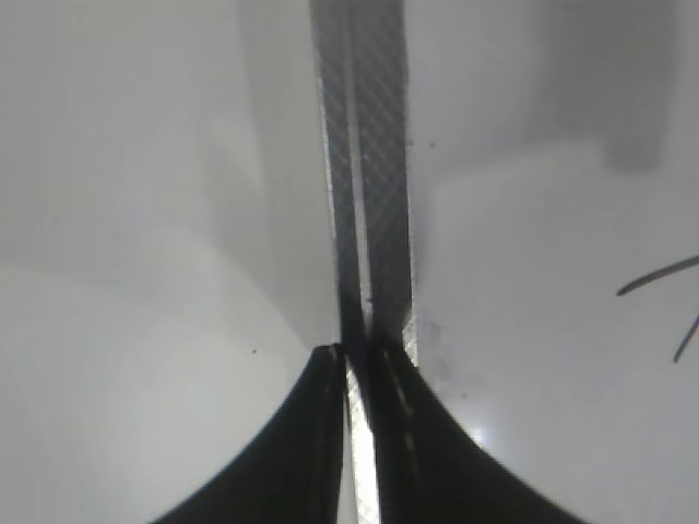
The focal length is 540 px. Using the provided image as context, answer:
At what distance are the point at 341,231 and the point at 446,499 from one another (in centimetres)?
6.3

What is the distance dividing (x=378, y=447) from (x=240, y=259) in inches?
1.96

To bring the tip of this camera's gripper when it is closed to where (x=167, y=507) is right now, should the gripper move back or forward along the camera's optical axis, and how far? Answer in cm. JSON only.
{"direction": "forward", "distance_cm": 2.5}

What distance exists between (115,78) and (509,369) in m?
0.106

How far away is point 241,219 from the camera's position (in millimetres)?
118

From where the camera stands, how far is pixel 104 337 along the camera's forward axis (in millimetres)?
129

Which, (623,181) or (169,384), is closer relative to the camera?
(623,181)

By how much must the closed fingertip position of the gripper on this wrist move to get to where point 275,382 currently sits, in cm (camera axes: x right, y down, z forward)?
(-2.0, 0.2, 1.1)

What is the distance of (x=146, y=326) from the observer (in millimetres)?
128

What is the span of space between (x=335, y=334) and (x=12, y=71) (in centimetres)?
8.8

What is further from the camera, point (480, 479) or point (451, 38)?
point (451, 38)

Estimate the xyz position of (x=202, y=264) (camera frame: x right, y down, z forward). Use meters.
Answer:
(-0.033, 0.005, 0.122)

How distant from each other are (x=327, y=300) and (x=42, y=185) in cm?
6.7

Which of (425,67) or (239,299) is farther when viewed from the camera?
(239,299)

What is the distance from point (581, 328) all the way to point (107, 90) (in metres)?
0.113

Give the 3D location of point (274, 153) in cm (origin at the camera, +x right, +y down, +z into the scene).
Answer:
(-1.6, -1.9, 11.3)

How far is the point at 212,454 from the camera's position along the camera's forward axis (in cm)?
13.9

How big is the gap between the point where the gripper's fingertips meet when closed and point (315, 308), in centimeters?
2.0

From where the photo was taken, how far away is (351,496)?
0.466 ft

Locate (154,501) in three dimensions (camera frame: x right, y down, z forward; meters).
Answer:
(-0.052, 0.069, 0.145)

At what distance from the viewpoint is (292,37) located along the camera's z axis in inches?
4.10

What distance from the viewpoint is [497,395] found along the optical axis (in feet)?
0.420

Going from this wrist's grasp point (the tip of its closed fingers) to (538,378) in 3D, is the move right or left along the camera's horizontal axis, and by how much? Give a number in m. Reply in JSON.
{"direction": "right", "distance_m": 0.042}

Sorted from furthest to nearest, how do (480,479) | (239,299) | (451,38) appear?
(239,299)
(451,38)
(480,479)

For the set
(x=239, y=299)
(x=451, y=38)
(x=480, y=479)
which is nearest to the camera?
(x=480, y=479)

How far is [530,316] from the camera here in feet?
0.397

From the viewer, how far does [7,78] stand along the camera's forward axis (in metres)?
0.110
